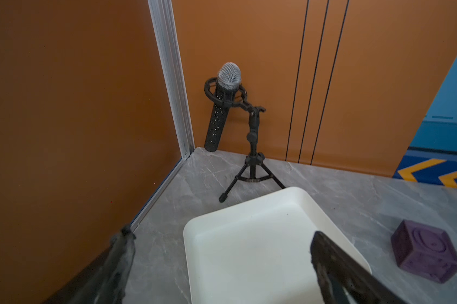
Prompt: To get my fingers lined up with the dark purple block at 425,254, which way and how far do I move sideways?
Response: Roughly 31.4 cm right.

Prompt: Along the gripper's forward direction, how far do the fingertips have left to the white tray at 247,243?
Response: Approximately 16.8 cm.

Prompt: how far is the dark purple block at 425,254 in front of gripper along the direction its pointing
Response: It's 11.4 cm.

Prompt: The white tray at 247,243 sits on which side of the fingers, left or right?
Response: right

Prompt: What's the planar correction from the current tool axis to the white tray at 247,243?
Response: You'd move 4.3 cm right and 24.2 cm down.

